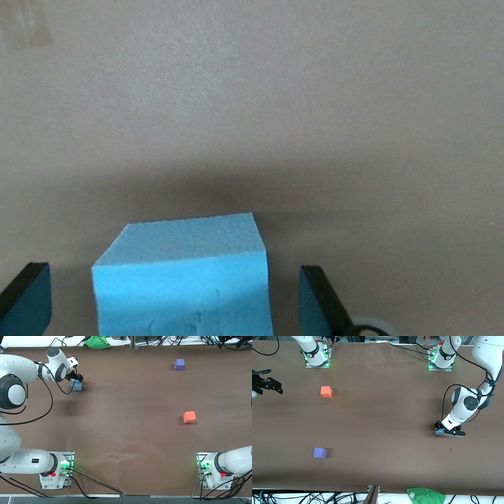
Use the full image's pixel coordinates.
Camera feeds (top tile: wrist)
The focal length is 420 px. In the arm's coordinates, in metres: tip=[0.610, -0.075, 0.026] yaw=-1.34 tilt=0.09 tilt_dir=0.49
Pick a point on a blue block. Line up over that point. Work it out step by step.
Blue block: at (183, 301)
Spot straight below the gripper: (176, 273)
Error right in the image ≈ 0.006 m
Error up in the image ≈ 0.004 m
Image right, in the arm's axes = (cos(yaw), sin(yaw)) = (cos(-1.34), sin(-1.34)) = (0.229, -0.973)
Image up, in the arm's axes = (-sin(yaw), cos(yaw)) = (0.973, 0.229)
Move = error right × image right + error up × image up = 0.006 × (0.229, -0.973) + 0.004 × (0.973, 0.229) = (0.005, -0.005) m
Target = tip + move = (0.610, -0.075) + (0.005, -0.005) = (0.615, -0.080) m
Distance to move = √(0.005² + (-0.005)²) = 0.007 m
Already lined up (within 0.02 m)? 0.007 < 0.02, so yes
